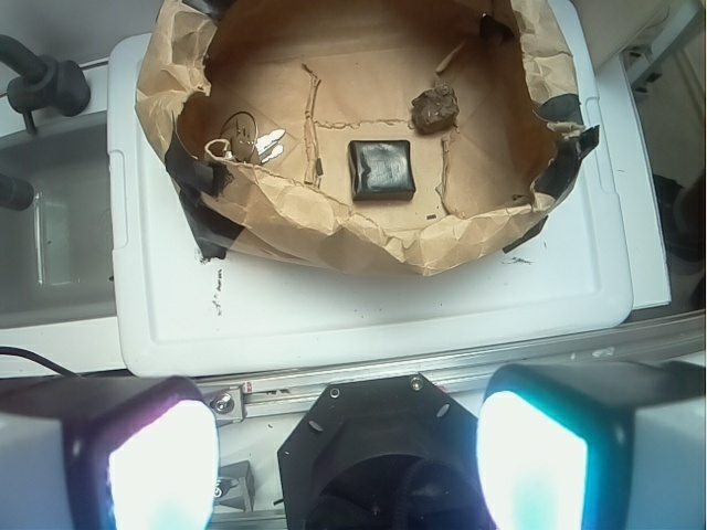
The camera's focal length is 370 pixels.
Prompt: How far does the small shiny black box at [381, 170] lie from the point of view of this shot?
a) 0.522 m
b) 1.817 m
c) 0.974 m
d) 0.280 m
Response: d

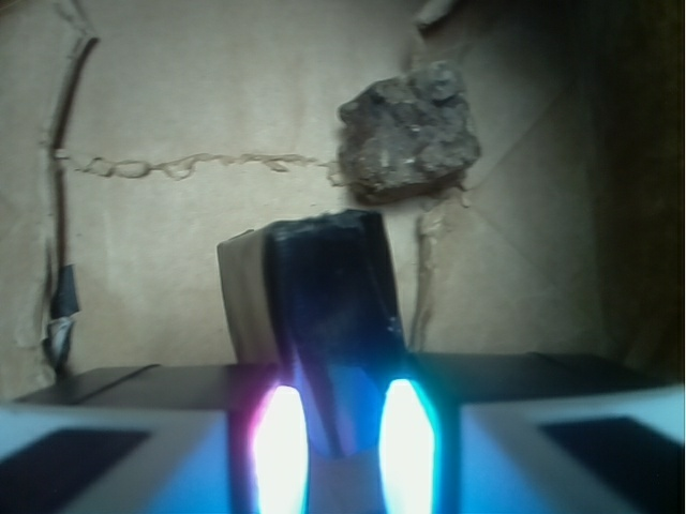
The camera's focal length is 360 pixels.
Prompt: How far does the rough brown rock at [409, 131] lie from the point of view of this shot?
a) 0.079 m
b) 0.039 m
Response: a

